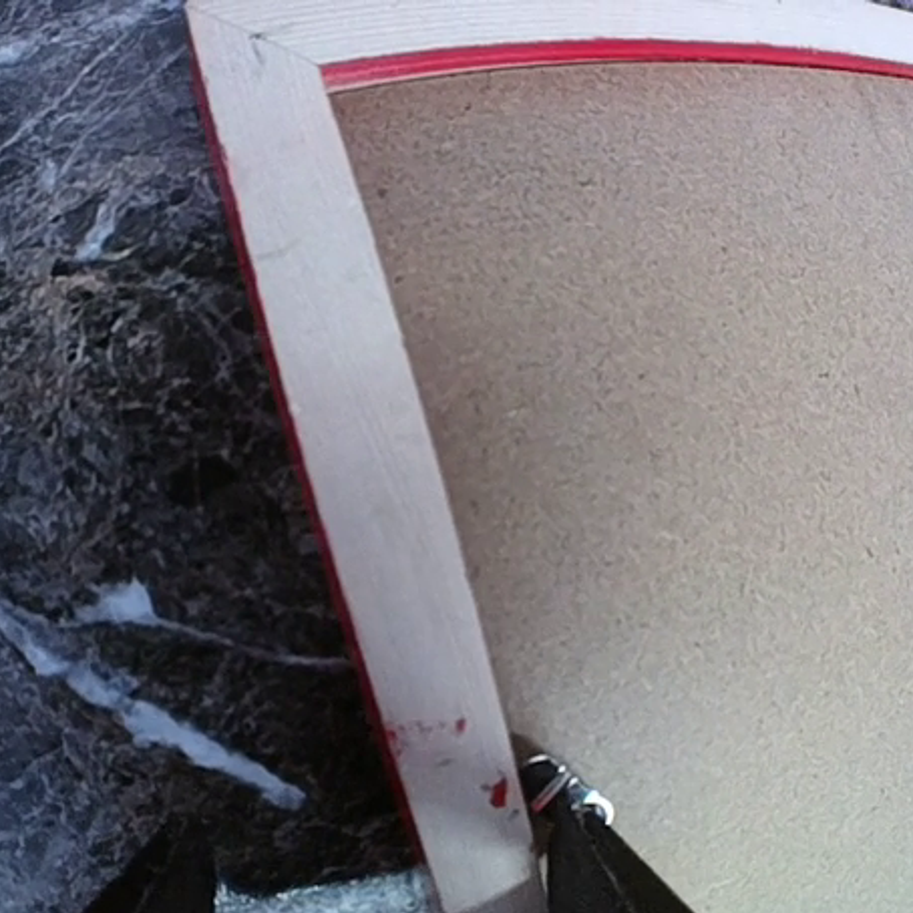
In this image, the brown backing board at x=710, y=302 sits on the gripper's right.
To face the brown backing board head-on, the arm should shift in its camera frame up.
